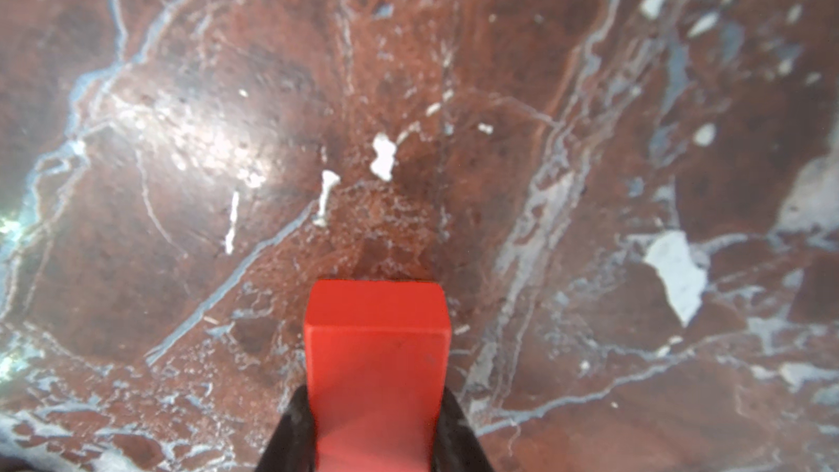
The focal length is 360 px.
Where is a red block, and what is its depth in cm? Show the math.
Location: (376, 326)
Endpoints: (309, 393), (441, 396)
Span in pixels = √((441 − 309)² + (396 − 393)²) = 132 px
Real span ≈ 2.9 cm
Depth = focal length × real span ÷ span in pixels = 360 × 2.9 ÷ 132 = 7.9 cm
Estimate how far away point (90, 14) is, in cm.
6.2
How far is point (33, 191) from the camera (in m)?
0.076
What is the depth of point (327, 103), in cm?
6.7
